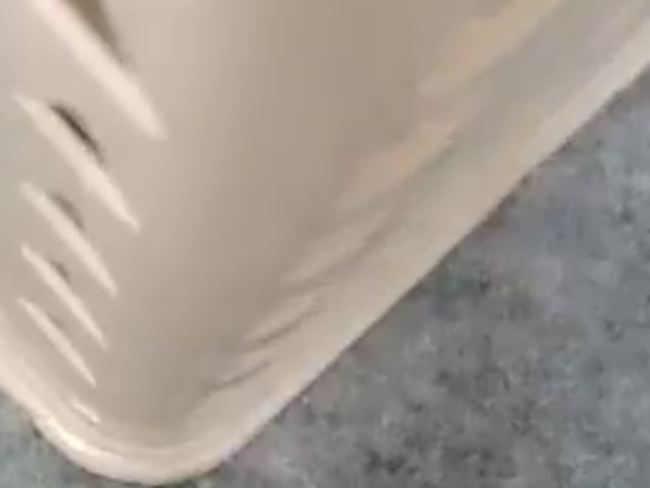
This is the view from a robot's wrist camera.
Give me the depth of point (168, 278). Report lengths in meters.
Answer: 0.101 meters
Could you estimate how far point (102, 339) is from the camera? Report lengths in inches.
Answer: 4.9 inches
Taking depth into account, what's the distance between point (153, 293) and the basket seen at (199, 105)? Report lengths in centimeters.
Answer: 3.4 centimeters
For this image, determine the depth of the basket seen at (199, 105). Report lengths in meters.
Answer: 0.075 meters
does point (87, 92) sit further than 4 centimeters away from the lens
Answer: Yes
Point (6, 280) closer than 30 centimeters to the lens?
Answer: Yes
